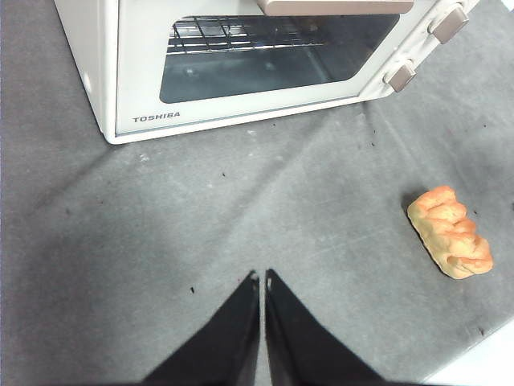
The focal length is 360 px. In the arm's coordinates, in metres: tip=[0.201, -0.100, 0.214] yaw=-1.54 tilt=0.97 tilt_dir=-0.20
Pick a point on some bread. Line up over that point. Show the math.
Bread: at (459, 251)
Spot straight below the gripper: (188, 356)
Error right in the picture ~ 0.272 m
Error up in the picture ~ 0.110 m
Picture right, in the arm's axes = (cos(yaw), sin(yaw)) = (cos(-1.54), sin(-1.54)) = (0.031, -1.000)
Picture up, in the arm's axes = (-sin(yaw), cos(yaw)) = (1.000, 0.031)
Move = error right * picture right + error up * picture up = 0.272 * (0.031, -1.000) + 0.110 * (1.000, 0.031) = (0.118, -0.269) m
Goal = tip + move = (0.201, -0.100) + (0.118, -0.269) = (0.319, -0.369) m
Distance to move = sqrt(0.118**2 + (-0.269)**2) = 0.294 m
Already lined up (within 0.02 m)? 0.294 >= 0.02, so no
